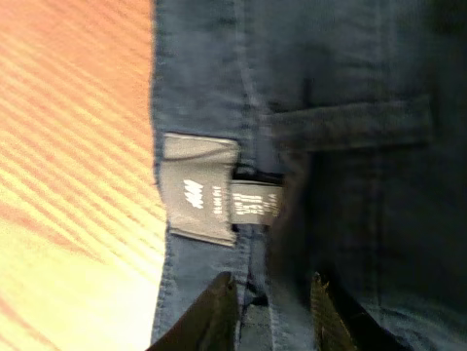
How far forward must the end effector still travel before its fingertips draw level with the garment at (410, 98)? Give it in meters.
0.039 meters.
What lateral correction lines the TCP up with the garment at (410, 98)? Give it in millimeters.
Right: 47 millimeters.
